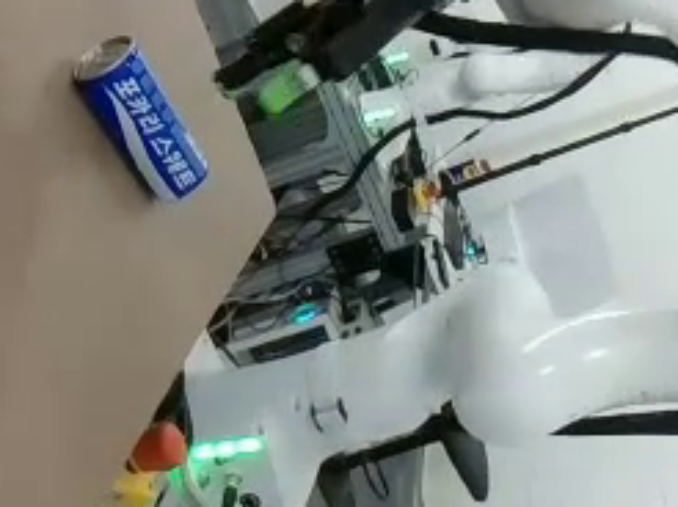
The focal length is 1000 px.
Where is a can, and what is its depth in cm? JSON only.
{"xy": [117, 81], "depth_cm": 71.8}
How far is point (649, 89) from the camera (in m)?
4.13
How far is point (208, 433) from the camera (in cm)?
102.4
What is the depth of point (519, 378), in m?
0.90
